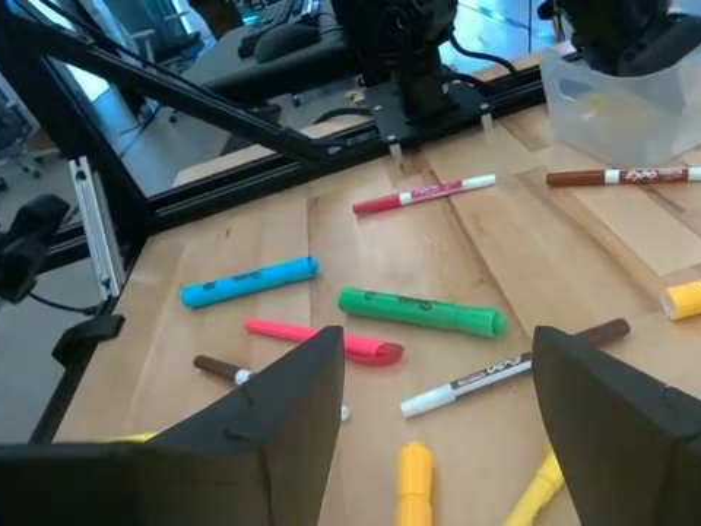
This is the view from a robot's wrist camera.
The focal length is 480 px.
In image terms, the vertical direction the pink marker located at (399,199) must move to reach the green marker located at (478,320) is down.
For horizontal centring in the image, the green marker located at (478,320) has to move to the left.
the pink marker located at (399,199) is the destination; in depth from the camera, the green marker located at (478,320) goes farther
